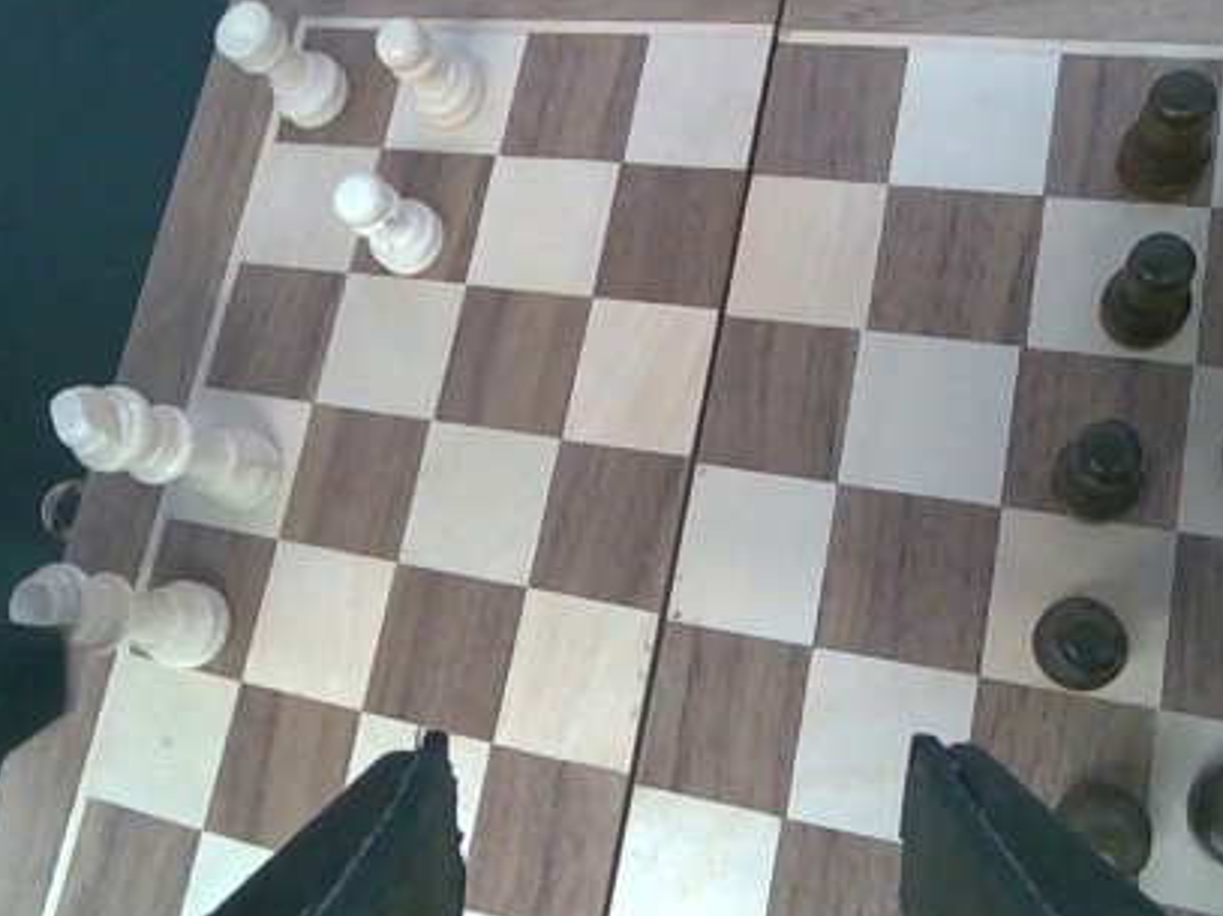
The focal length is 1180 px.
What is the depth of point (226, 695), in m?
0.25
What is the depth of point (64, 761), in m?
0.25
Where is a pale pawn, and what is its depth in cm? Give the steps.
Pixel: (308, 82)
Edges: (230, 9), (336, 115)
Apparent span = sqrt((336 - 230)^2 + (115 - 9)^2) = 150 px
Actual span: about 3.3 cm
Distance from the camera = focal length * actual span / apparent span = 1180 * 3.3 / 150 = 26.0 cm
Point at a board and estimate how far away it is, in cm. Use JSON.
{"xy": [662, 506], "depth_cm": 22.9}
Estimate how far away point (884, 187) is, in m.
0.23
